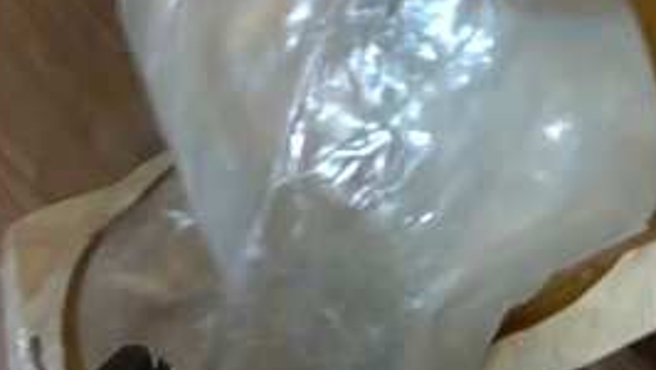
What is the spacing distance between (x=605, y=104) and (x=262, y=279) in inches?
1.70

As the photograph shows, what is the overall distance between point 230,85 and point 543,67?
3.5 cm

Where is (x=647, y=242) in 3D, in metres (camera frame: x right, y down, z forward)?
(0.030, 0.005, 0.075)

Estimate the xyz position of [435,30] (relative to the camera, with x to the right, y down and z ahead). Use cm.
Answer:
(1.0, -1.4, 7.1)

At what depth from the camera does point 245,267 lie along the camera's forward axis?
0.302 feet

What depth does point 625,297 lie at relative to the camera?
77 mm

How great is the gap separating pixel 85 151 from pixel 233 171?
0.545 feet

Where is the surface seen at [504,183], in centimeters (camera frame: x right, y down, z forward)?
(1.6, 0.0, 7.3)

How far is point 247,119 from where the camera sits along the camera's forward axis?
3.41 inches

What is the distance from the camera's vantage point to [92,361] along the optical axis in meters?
0.138

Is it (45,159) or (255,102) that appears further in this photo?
(45,159)

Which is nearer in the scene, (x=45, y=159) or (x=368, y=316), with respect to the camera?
(x=368, y=316)

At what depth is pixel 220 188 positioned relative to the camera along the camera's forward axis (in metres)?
0.091

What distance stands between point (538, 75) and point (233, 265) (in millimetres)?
43

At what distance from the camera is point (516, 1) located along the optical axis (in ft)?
0.217

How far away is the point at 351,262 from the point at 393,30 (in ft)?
0.081

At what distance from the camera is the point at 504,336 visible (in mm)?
84

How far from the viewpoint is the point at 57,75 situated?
0.254 m

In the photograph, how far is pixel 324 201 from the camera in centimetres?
8.3

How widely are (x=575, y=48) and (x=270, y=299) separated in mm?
45
